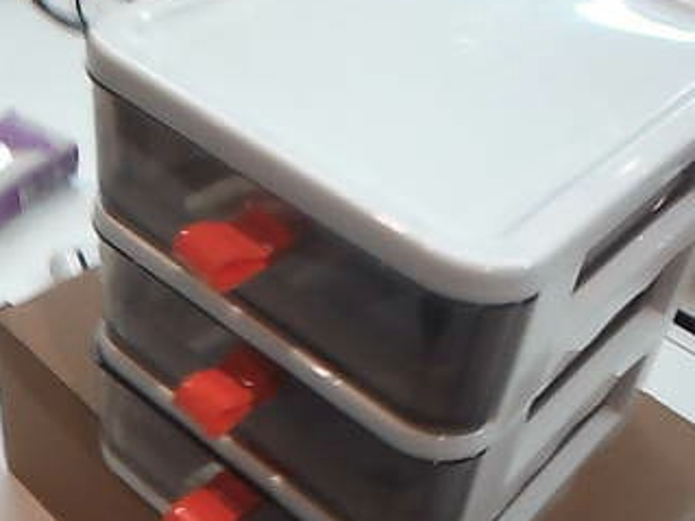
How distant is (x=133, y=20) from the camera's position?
0.244 metres

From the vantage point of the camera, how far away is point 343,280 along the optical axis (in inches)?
8.46

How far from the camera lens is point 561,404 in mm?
297

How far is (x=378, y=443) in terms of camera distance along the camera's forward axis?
0.776ft

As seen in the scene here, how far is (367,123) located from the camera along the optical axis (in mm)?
227

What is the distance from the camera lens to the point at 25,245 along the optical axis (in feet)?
1.781

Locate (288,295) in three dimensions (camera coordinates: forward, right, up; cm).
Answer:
(23.1, -1.4, -0.8)

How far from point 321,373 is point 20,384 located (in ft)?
0.633

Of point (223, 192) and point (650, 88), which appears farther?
point (650, 88)

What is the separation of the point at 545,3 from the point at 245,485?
0.165m

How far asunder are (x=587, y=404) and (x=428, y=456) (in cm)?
10.7

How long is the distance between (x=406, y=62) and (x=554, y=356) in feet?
0.273

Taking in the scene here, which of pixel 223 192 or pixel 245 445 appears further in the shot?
pixel 245 445

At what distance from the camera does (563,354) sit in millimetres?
258

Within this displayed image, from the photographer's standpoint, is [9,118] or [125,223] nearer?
[125,223]

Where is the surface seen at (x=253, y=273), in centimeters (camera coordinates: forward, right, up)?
(23.5, -2.2, -0.3)

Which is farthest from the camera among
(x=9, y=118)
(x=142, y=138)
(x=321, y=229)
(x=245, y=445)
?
(x=9, y=118)

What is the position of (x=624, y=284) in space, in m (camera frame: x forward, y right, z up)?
(0.274, 0.076, -0.007)

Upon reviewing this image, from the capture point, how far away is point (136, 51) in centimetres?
23.2

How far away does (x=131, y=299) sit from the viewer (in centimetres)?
27.8

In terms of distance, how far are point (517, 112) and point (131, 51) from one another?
94 millimetres

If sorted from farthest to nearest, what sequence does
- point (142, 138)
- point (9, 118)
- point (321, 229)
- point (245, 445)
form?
point (9, 118) → point (245, 445) → point (142, 138) → point (321, 229)

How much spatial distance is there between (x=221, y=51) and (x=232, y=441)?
0.353ft
